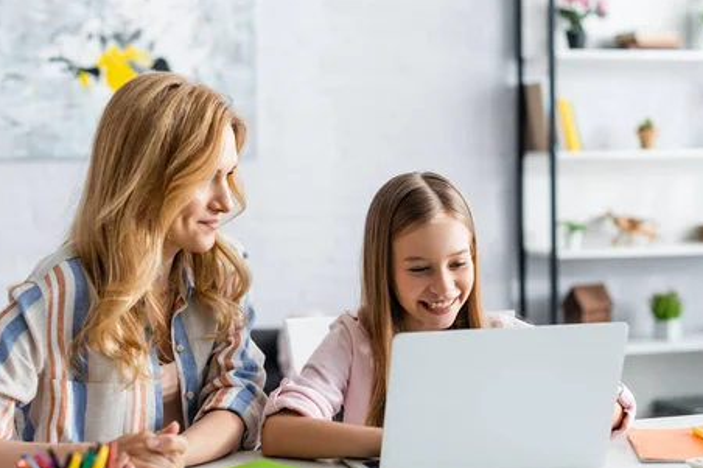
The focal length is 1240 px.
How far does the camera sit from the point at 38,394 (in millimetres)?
1720

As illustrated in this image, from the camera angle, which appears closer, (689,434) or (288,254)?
(689,434)

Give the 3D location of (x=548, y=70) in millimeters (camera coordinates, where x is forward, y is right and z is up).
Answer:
(3947, 627, 520)

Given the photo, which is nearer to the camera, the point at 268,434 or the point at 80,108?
the point at 268,434

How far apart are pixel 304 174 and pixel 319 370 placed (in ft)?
6.64

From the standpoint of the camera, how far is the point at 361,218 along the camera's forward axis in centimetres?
388

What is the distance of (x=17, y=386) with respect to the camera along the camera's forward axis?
5.30 ft

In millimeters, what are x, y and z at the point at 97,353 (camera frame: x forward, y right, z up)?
(1704, -351, -165)

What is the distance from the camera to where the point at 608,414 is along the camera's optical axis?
1.53m

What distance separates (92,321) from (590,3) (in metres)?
2.73

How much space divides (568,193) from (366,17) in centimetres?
88

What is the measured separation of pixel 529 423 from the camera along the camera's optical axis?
1492 millimetres

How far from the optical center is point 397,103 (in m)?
3.91

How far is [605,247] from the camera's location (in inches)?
159

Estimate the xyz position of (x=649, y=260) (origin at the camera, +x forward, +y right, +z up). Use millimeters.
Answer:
(4175, 1007, -89)

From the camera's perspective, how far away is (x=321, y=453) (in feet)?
5.30

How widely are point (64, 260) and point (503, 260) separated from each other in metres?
2.50

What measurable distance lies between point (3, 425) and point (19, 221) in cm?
204

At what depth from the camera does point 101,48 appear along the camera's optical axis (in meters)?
3.59

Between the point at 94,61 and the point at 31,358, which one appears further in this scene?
the point at 94,61

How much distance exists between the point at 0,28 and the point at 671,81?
2164mm
